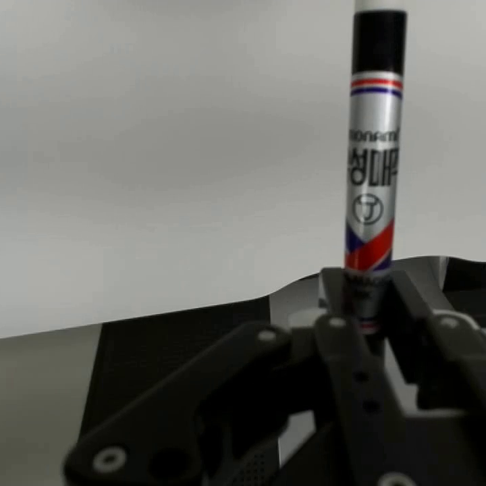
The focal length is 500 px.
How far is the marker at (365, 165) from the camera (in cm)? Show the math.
Actual size ≈ 1.5 cm
Edge pixels: (347, 165), (398, 167)
Apparent size = sqrt((398 - 347)^2 + (167 - 165)^2) = 51 px
Distance from the camera = focal length * actual size / apparent size = 500 * 1.5 / 51 = 14.7 cm
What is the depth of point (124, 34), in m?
0.335
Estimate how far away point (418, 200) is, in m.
0.466
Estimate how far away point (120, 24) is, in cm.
33.1
